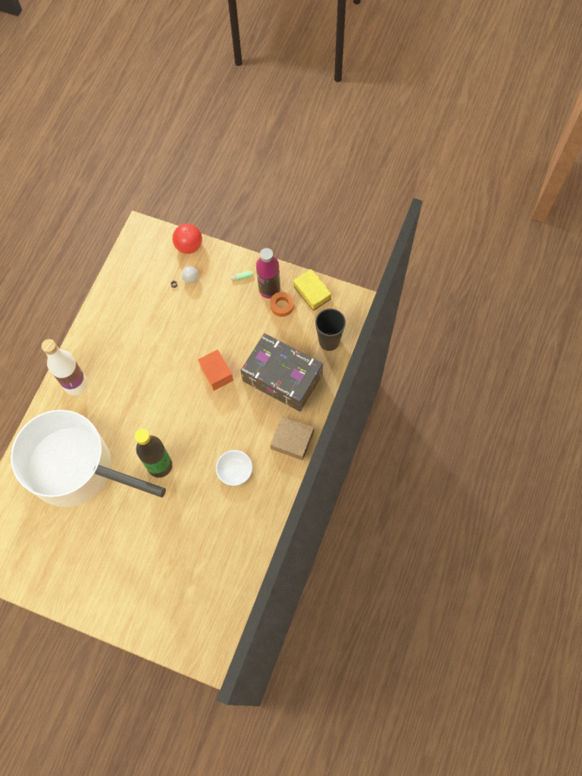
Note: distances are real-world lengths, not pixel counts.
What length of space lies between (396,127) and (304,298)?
1.23 m

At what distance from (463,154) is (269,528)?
5.649ft

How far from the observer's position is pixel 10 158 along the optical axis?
119.56 inches

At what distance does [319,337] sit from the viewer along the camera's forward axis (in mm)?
2012

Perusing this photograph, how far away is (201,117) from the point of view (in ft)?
10.13

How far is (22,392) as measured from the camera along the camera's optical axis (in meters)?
2.72

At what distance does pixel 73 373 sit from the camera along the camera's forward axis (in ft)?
6.39

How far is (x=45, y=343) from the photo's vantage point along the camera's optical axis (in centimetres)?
183.8

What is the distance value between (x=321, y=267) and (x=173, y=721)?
149.2 cm

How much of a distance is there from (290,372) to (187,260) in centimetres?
43.9

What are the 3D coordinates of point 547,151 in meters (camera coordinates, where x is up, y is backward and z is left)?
(0.841, -3.008, -0.914)

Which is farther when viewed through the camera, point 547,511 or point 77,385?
point 547,511

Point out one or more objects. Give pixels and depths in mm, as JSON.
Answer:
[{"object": "pot", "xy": [67, 460], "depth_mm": 1979}]

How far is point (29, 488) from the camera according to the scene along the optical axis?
189.4cm

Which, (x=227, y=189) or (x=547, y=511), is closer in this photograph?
(x=547, y=511)

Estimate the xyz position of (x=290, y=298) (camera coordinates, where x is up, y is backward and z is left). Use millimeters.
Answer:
(224, -2103, 1)

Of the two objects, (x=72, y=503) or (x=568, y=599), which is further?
(x=568, y=599)

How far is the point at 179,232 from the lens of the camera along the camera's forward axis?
2.12m
